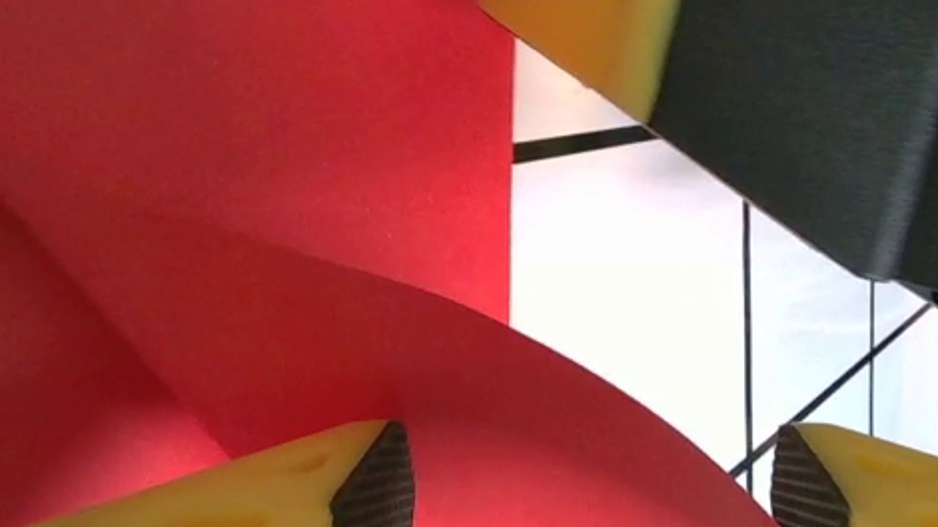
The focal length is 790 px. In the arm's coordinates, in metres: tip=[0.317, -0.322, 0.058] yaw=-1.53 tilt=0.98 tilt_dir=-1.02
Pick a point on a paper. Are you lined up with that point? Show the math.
Paper: pixel (232, 84)
Spot straight below the gripper: (569, 450)
Offset right in the picture ≈ -0.019 m
Offset up in the picture ≈ 0.045 m
Picture right, in the arm's axes = (cos(yaw), sin(yaw)) = (cos(-1.53), sin(-1.53)) = (0.041, -0.999)
Picture up, in the arm's axes = (-sin(yaw), cos(yaw)) = (0.999, 0.041)
Move = offset right × picture right + offset up × picture up = -0.019 × (0.041, -0.999) + 0.045 × (0.999, 0.041) = (0.044, 0.021) m
Goal = tip + move = (0.317, -0.322) + (0.044, 0.021) = (0.361, -0.301) m
Distance to move = √(0.044² + 0.021²) = 0.049 m
Lined up (within 0.02 m)? 0.049 ≥ 0.02, so no
